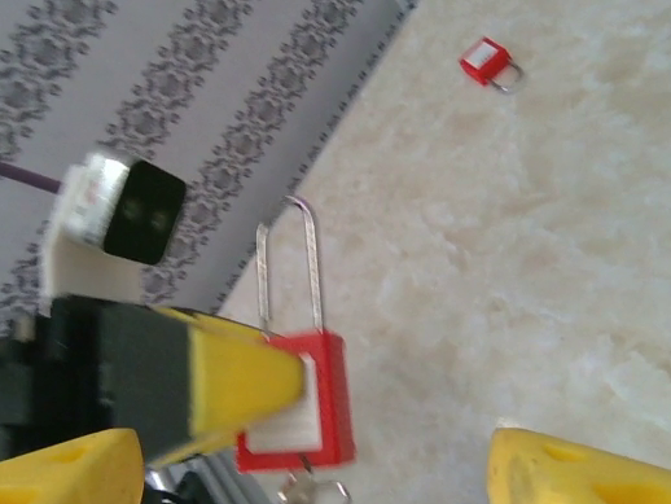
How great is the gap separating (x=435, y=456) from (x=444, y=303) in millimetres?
131

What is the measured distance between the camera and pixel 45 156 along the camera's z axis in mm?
599

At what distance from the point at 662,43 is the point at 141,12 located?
55.8 centimetres

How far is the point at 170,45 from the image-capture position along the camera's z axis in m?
0.650

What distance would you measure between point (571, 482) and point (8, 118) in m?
0.669

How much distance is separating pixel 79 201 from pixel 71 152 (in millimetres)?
485

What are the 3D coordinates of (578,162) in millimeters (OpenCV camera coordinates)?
(205, -75, 441)

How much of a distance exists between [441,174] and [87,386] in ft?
1.435

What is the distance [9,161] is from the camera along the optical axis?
1.895 ft

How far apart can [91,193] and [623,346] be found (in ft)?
1.108

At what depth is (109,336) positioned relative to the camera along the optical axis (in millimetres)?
177

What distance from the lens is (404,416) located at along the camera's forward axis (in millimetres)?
429

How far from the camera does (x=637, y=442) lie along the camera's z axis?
316 millimetres

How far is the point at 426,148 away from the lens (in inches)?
22.80

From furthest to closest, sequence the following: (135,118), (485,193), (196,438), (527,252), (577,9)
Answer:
(135,118) > (577,9) > (485,193) > (527,252) > (196,438)

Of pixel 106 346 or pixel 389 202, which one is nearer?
pixel 106 346

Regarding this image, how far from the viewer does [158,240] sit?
22.4 centimetres

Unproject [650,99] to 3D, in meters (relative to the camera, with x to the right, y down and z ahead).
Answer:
(0.256, -0.124, 0.425)

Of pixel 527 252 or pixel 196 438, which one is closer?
pixel 196 438

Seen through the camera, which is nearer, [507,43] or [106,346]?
[106,346]

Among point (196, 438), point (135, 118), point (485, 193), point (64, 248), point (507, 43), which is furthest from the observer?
point (135, 118)

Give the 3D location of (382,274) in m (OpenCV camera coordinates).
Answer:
(0.048, 0.023, 0.528)

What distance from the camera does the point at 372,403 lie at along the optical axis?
458 mm
